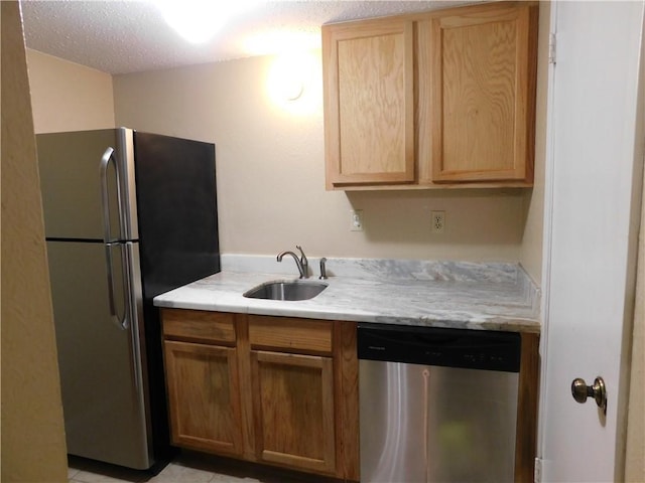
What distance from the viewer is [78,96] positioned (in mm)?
2572

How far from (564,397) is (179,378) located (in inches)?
66.9

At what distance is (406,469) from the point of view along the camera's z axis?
5.74 ft

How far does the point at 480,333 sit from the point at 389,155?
2.98 feet

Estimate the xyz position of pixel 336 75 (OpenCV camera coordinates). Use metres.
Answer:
(0.07, -0.81, 1.98)

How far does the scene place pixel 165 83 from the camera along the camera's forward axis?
2652mm

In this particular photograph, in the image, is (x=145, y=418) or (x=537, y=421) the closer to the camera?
(x=537, y=421)

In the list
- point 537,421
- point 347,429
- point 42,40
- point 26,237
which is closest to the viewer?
point 26,237

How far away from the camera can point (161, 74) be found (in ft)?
8.70

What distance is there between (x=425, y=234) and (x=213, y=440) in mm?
1557

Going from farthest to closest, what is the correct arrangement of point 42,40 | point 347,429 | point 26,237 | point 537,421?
point 42,40 > point 347,429 > point 537,421 > point 26,237

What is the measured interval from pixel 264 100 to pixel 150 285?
4.19 ft

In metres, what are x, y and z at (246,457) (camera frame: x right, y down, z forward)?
(-0.38, 1.07, 2.02)

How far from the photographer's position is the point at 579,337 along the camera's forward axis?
1.04 m

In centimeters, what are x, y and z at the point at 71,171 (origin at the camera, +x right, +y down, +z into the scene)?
(-118, -33, 191)

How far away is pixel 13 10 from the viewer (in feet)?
1.44

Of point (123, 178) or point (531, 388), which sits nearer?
point (531, 388)

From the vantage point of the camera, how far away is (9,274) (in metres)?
0.44

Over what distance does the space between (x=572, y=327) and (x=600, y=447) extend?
327 mm

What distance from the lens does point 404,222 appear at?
2.31 m

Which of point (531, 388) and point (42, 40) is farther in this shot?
point (42, 40)

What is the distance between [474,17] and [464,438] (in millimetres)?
1796

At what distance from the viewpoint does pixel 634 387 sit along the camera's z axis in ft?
2.43
